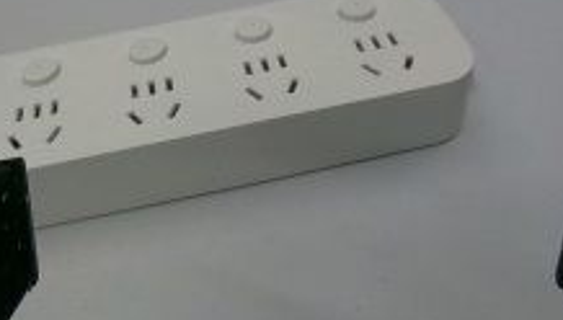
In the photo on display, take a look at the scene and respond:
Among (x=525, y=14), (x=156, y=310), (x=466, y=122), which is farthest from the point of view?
(x=525, y=14)

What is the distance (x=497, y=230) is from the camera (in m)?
0.187

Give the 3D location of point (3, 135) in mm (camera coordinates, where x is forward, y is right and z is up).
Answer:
(185, -95, 8)

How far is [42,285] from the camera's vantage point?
0.180 m

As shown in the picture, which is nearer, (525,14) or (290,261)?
(290,261)

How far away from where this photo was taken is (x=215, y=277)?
18.0 cm

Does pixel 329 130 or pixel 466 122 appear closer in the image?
pixel 329 130

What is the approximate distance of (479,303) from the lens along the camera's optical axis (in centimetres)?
17.0

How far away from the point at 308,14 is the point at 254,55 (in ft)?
0.104

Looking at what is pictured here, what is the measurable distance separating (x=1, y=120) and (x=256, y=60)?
0.093 metres

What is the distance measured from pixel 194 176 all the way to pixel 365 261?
0.210 feet

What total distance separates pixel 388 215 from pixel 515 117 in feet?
0.227

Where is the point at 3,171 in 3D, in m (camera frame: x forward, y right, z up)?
(0.083, -0.043, -0.002)

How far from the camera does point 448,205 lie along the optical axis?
7.66 inches

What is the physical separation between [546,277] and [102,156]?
0.467 feet

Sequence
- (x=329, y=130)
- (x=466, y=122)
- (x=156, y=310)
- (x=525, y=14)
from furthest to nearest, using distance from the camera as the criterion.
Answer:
1. (x=525, y=14)
2. (x=466, y=122)
3. (x=329, y=130)
4. (x=156, y=310)

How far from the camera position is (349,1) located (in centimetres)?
22.3

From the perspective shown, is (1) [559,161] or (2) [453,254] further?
(1) [559,161]

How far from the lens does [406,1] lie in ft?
0.733

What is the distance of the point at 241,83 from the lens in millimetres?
196

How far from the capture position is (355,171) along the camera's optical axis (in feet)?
0.677

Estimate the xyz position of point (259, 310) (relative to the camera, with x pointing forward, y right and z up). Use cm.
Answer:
(17.2, -0.7, -4.6)

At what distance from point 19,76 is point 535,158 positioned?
0.632ft
